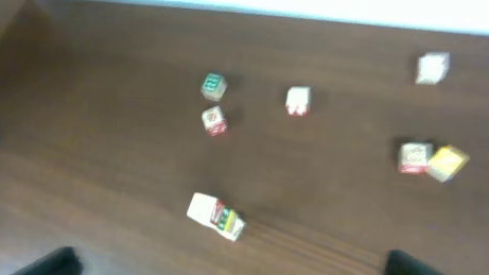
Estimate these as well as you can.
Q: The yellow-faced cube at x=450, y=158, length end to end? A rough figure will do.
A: That's around 5 centimetres.
